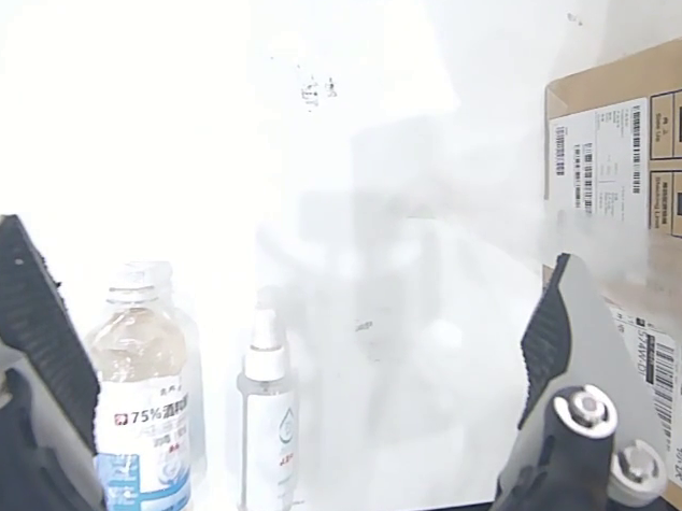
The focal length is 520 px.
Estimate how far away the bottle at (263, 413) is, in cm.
34.4
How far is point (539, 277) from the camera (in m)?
0.373
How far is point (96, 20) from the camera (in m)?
0.332
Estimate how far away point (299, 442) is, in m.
0.373
